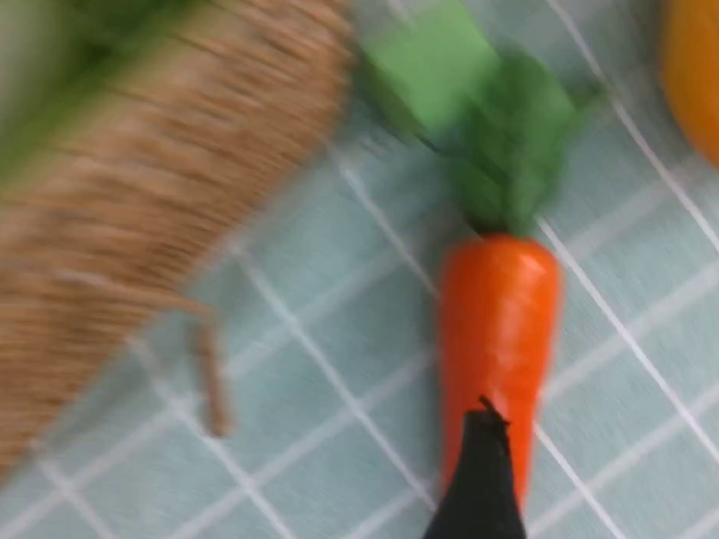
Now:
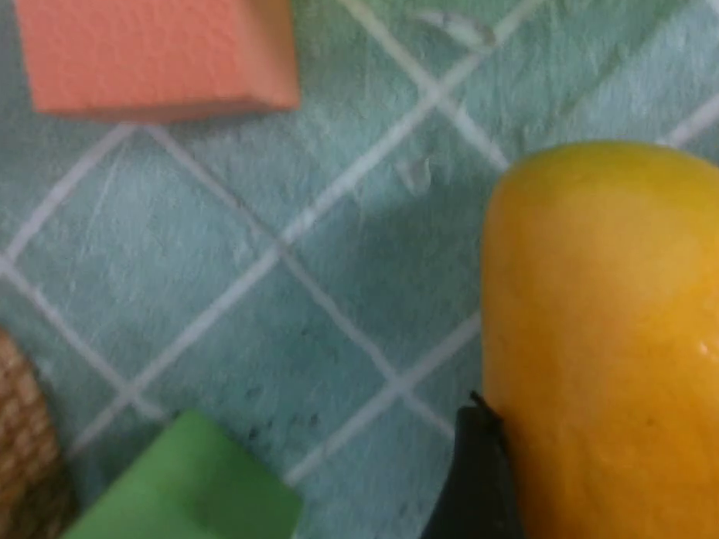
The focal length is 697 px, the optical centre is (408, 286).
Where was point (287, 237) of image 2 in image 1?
out of view
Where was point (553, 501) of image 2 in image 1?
on the gripper
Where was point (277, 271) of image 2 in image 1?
out of view
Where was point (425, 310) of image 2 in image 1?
out of view
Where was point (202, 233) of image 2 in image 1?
out of view
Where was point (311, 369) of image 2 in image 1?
out of view
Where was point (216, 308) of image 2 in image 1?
out of view
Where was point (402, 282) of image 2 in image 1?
out of view
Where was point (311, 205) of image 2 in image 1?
out of view
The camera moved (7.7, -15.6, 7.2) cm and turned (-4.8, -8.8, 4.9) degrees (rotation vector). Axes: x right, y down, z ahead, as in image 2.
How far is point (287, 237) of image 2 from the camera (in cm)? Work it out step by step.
Same point in image 1: out of view, so can't triangulate
Depth by eye ≈ 14.9 cm
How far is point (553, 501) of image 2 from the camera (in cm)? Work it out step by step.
Same point in image 1: it moves with the camera, so can't triangulate
Depth by eye ≈ 8.4 cm
